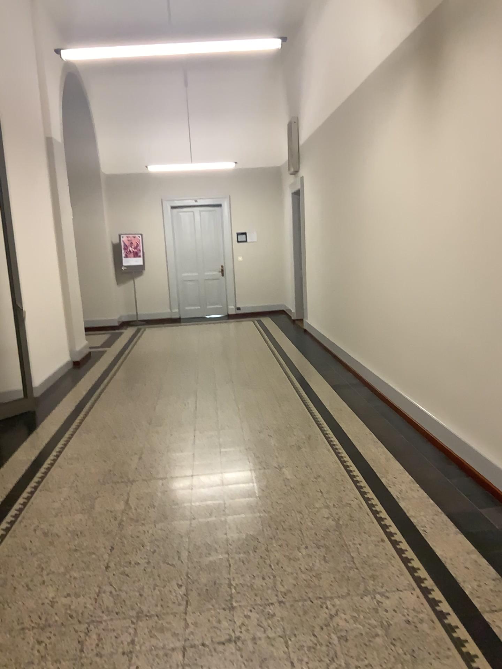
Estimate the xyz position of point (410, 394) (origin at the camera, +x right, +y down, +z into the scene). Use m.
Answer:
(1.32, 0.56, 4.59)

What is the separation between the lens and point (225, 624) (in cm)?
228

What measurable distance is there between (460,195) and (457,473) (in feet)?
5.72

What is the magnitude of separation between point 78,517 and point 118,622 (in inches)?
40.7

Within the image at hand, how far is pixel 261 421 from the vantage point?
4.77m

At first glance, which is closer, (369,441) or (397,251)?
(369,441)

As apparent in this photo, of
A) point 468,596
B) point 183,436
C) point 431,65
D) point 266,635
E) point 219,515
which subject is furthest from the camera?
point 183,436

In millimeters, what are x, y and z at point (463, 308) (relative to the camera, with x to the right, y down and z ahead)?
(1371, -121, 3584)

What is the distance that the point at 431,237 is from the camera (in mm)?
3945

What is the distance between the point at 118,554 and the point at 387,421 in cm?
259

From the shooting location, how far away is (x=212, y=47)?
388 centimetres

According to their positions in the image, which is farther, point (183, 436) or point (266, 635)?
point (183, 436)

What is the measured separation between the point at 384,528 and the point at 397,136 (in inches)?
121

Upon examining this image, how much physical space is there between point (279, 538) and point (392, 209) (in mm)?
2990

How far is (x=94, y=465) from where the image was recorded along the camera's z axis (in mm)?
3980

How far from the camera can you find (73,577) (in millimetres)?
2654

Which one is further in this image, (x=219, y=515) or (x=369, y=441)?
(x=369, y=441)

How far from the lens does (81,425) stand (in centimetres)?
477

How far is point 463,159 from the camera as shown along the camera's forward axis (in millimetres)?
3400

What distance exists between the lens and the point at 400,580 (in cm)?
250

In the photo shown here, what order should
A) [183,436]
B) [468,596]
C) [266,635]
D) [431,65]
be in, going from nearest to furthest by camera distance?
[266,635], [468,596], [431,65], [183,436]

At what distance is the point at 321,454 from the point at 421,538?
1.22m

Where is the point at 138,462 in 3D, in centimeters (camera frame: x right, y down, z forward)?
(-80, 97, 399)
